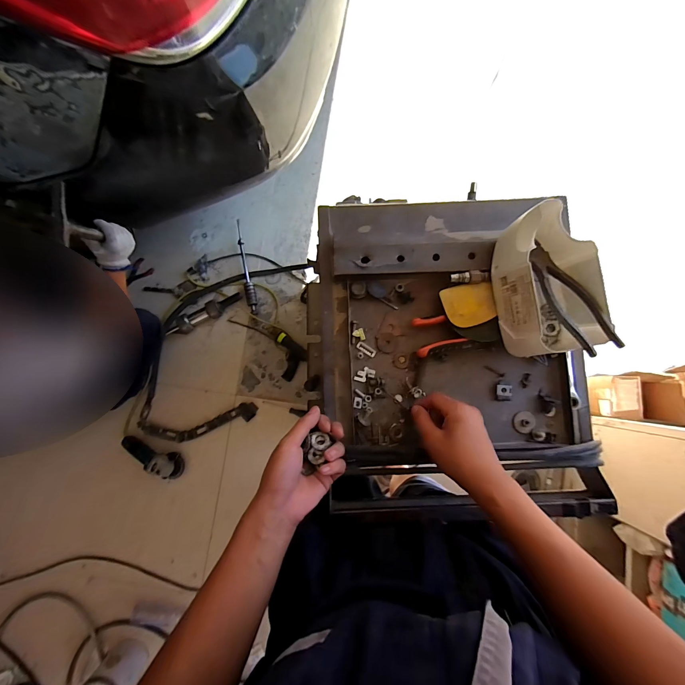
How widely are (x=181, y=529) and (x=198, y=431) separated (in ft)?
1.238

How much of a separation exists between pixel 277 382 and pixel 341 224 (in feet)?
3.127

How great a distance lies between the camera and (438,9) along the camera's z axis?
1607 millimetres

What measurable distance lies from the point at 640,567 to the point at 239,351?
1.592 metres

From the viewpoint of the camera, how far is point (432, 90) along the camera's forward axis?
1675 mm

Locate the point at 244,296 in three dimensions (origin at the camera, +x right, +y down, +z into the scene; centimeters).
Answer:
(-42.9, -20.2, 138.3)

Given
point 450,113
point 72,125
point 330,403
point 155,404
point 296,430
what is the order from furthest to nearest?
point 450,113
point 155,404
point 72,125
point 330,403
point 296,430

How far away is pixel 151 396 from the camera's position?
1311 mm

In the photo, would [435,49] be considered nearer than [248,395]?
No

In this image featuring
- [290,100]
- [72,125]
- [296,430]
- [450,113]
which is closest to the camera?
[296,430]

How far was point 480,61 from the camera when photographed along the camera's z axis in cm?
161.5

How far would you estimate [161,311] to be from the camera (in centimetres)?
141.7

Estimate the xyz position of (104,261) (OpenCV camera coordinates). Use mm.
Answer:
(-655, -224, 868)

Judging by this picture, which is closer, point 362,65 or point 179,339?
point 179,339

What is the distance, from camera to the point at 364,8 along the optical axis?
160.9cm

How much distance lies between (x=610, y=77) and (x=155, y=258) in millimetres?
2330

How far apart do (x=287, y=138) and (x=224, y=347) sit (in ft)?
2.764

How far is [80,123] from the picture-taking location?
69.2cm

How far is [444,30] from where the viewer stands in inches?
64.82

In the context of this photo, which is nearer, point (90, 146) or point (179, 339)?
point (90, 146)

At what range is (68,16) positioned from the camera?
2.117ft

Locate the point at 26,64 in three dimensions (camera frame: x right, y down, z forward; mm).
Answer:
(-594, -524, 593)

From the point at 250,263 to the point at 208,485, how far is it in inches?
37.53
